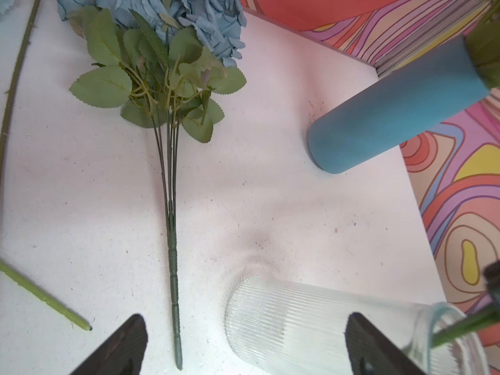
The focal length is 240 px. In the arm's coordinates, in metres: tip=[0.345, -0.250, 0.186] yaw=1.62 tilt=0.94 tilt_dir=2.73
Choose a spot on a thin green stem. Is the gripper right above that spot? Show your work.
Thin green stem: at (23, 281)
Where the gripper would land: (153, 304)
Gap right in the picture ≈ -0.100 m
Gap up in the picture ≈ 0.020 m
Picture right, in the arm's axes = (cos(yaw), sin(yaw)) = (cos(1.62), sin(1.62)) = (-0.049, 0.999)
Picture up, in the arm's axes = (-sin(yaw), cos(yaw)) = (-0.999, -0.049)
Move = gap right × picture right + gap up × picture up = -0.100 × (-0.049, 0.999) + 0.020 × (-0.999, -0.049) = (-0.015, -0.101) m
New position = tip + move = (0.345, -0.250) + (-0.015, -0.101) = (0.330, -0.351) m
Distance to move = √((-0.015)² + (-0.101)²) = 0.102 m
Lined up (within 0.02 m)? 0.102 ≥ 0.02, so no
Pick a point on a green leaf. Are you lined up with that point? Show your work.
Green leaf: at (102, 88)
Where the gripper would land: (153, 304)
Gap right in the picture ≈ -0.075 m
Gap up in the picture ≈ 0.183 m
Picture right, in the arm's axes = (cos(yaw), sin(yaw)) = (cos(1.62), sin(1.62)) = (-0.049, 0.999)
Picture up, in the arm's axes = (-sin(yaw), cos(yaw)) = (-0.999, -0.049)
Move = gap right × picture right + gap up × picture up = -0.075 × (-0.049, 0.999) + 0.183 × (-0.999, -0.049) = (-0.179, -0.084) m
New position = tip + move = (0.345, -0.250) + (-0.179, -0.084) = (0.166, -0.334) m
Distance to move = √((-0.179)² + (-0.084)²) = 0.198 m
Lined up (within 0.02 m)? 0.198 ≥ 0.02, so no
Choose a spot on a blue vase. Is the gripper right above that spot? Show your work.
Blue vase: at (436, 86)
Where the gripper would land: (153, 304)
Gap right in the picture ≈ 0.239 m
Gap up in the picture ≈ 0.209 m
Picture right, in the arm's axes = (cos(yaw), sin(yaw)) = (cos(1.62), sin(1.62)) = (-0.049, 0.999)
Picture up, in the arm's axes = (-sin(yaw), cos(yaw)) = (-0.999, -0.049)
Move = gap right × picture right + gap up × picture up = 0.239 × (-0.049, 0.999) + 0.209 × (-0.999, -0.049) = (-0.221, 0.229) m
New position = tip + move = (0.345, -0.250) + (-0.221, 0.229) = (0.124, -0.021) m
Distance to move = √((-0.221)² + 0.229²) = 0.318 m
Lined up (within 0.02 m)? 0.318 ≥ 0.02, so no
